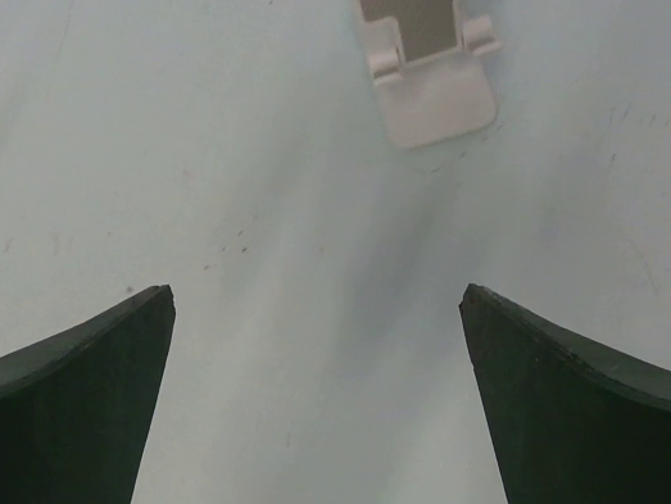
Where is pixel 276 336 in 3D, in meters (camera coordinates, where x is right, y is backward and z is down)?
(-0.037, -0.312, 0.052)

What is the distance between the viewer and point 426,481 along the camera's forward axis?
28.8cm

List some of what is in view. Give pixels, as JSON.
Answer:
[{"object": "stand", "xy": [430, 69]}]

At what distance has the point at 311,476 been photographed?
0.300 m

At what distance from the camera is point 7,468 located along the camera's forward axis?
0.072 m

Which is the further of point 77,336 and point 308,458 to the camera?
point 308,458

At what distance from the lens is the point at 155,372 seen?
0.135 metres

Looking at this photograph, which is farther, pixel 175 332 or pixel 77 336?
pixel 175 332

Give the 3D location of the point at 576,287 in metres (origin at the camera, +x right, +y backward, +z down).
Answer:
(0.135, -0.285, 0.020)

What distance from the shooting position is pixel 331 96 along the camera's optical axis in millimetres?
321

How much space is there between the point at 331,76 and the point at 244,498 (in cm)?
27.0

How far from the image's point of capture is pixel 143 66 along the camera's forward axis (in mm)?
347

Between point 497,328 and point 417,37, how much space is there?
0.189 metres

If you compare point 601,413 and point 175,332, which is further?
point 175,332

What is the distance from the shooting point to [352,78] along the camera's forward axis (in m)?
0.319

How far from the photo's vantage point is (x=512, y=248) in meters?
0.293

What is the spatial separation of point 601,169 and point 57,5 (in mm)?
396

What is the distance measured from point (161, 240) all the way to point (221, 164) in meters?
0.065
